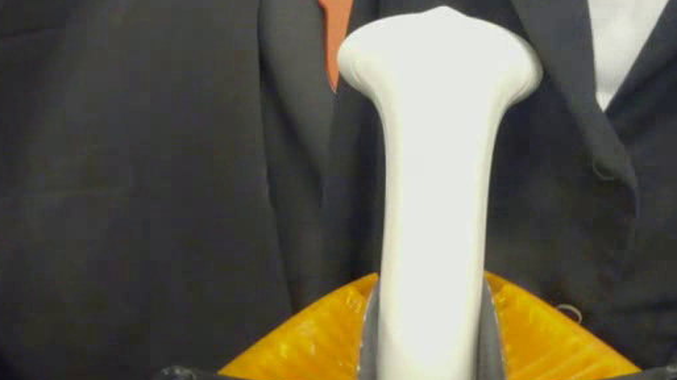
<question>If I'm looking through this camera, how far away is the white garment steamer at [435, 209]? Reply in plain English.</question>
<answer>Roughly 4.9 inches from the viewpoint.</answer>
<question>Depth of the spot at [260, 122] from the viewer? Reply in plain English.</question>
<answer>Close to 34.5 inches.</answer>
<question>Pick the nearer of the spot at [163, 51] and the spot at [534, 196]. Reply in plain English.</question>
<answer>The spot at [534, 196] is nearer.</answer>
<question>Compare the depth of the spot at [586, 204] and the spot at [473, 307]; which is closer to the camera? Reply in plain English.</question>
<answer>The closer one is the spot at [473, 307].</answer>
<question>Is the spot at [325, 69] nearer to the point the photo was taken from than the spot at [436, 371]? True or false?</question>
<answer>false</answer>
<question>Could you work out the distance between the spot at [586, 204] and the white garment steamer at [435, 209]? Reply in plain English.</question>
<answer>5.5 inches</answer>
